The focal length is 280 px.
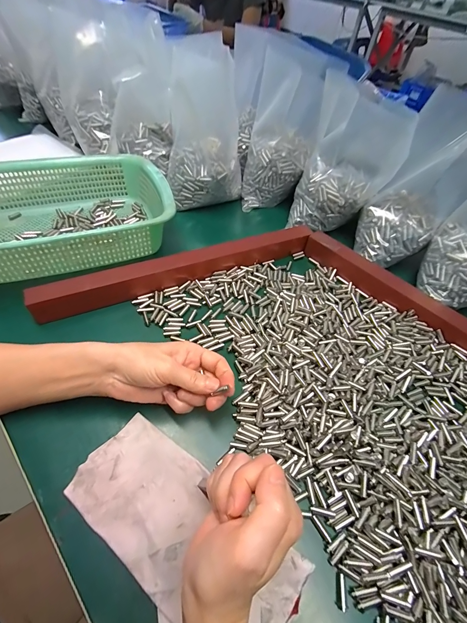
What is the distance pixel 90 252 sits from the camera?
370 mm

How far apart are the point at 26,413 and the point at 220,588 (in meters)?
0.237

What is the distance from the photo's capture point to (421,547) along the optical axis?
230mm

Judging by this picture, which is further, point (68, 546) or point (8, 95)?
point (8, 95)

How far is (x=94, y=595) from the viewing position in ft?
0.678

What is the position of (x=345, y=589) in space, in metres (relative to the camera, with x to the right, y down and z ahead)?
(0.086, 0.213, 0.218)

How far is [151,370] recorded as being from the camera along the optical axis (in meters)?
0.250

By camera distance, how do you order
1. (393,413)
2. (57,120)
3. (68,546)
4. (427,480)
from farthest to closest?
(57,120) > (393,413) > (427,480) > (68,546)

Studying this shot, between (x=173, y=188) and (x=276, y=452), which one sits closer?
(x=276, y=452)

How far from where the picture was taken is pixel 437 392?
12.89 inches

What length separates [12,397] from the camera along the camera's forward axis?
258 mm

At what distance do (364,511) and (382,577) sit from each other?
42 mm

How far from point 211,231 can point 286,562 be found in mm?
482

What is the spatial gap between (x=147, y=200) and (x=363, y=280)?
14.93 inches

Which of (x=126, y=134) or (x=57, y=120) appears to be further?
(x=57, y=120)

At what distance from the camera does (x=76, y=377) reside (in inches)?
10.20

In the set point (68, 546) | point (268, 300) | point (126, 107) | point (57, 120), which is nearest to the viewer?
point (68, 546)

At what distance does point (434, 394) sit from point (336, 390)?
0.122m

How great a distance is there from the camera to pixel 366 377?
1.053ft

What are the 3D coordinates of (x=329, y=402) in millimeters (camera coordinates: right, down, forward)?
(101, 96, 300)

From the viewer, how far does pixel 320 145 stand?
0.446 m

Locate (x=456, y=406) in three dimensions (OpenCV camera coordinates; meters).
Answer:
(0.253, 0.108, 0.323)

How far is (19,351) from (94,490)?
0.143 m
